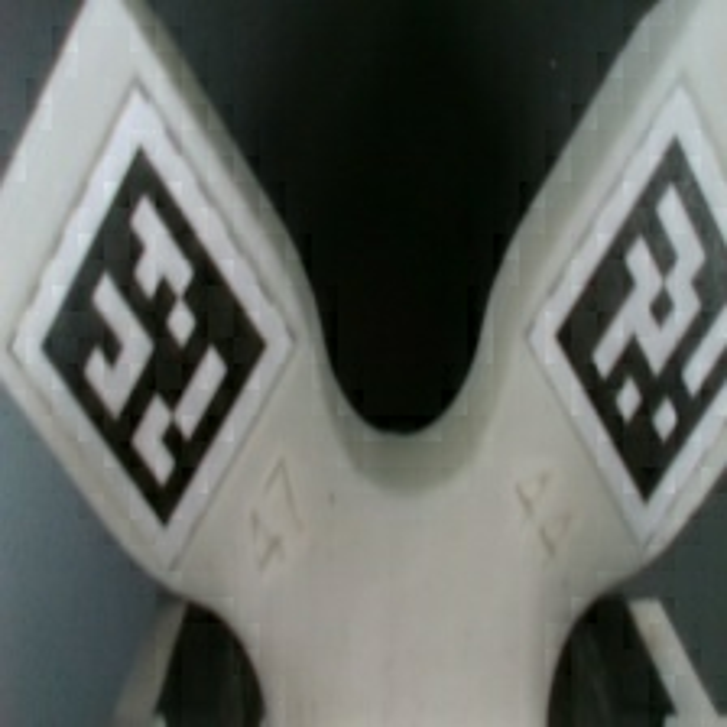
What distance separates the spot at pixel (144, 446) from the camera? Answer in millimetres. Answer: 65
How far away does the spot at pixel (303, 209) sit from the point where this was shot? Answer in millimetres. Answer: 101
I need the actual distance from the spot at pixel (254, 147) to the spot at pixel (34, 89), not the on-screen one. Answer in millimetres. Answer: 41
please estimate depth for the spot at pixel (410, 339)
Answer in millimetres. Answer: 106
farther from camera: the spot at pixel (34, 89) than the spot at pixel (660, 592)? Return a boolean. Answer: False
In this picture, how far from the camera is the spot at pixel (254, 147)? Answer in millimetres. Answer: 99
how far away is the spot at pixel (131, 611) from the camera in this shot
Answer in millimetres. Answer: 112
